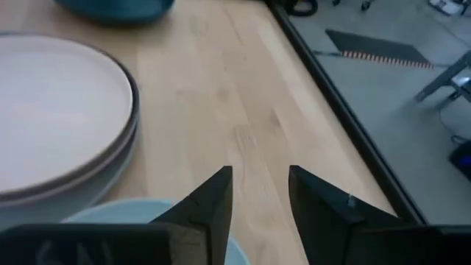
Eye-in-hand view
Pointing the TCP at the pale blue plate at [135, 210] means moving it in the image down.
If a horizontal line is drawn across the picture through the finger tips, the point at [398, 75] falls above it.
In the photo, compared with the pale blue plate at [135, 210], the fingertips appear higher.
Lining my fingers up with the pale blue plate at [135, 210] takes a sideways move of 9.7 cm to the left.
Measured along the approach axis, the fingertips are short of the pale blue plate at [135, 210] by 7.0 cm.
